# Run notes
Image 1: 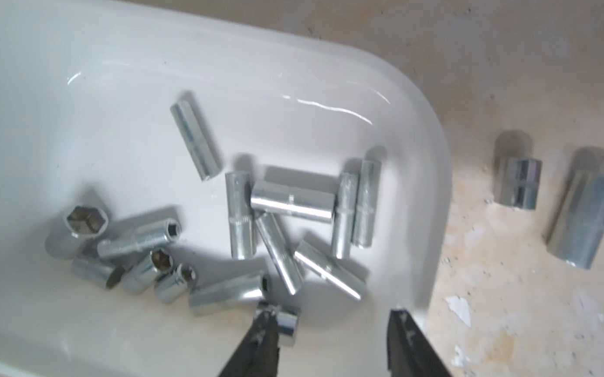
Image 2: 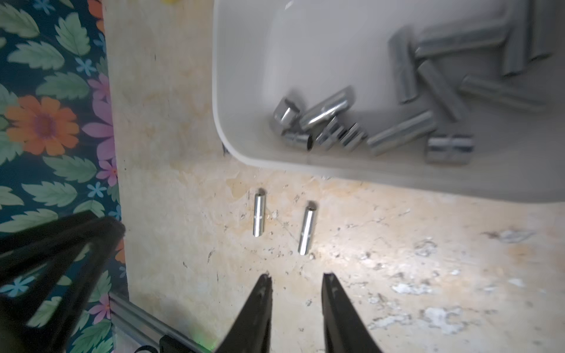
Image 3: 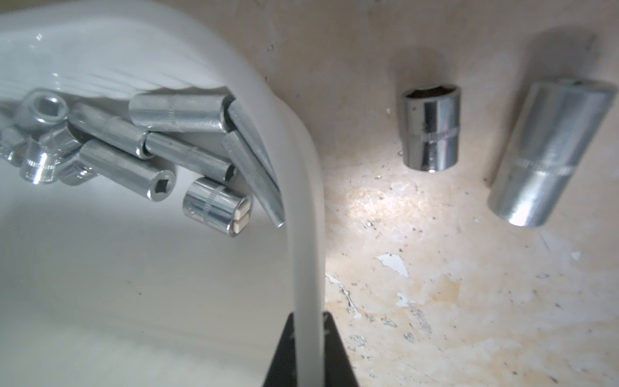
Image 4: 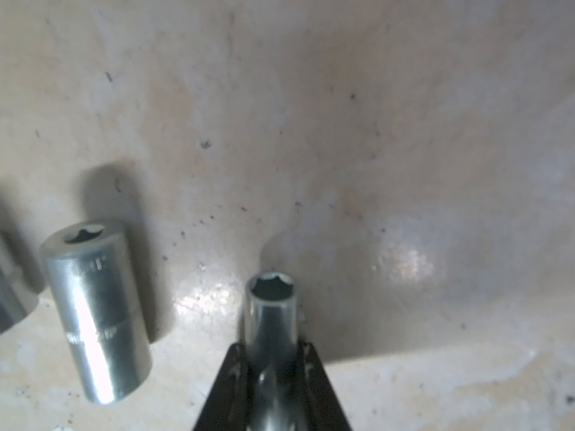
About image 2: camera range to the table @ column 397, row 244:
17.1 centimeters
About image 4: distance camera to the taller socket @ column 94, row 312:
7.5 centimeters
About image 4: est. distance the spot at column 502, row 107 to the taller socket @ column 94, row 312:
10.9 centimeters
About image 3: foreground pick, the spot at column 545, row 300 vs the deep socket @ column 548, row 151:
The deep socket @ column 548, row 151
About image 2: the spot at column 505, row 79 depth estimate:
12.8 centimeters
